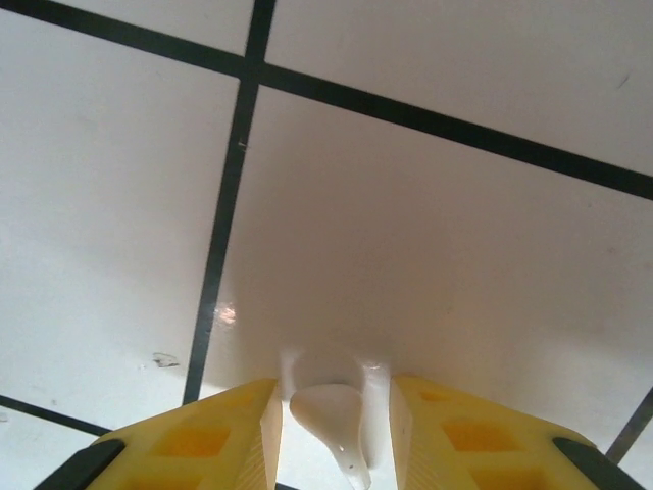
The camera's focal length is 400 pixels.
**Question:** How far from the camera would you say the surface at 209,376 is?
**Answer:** 9.9 cm

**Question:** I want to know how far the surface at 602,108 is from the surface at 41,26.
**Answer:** 10.3 cm

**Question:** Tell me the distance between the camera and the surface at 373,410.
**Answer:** 9.6 cm

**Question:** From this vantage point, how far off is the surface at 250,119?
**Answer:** 7.7 cm

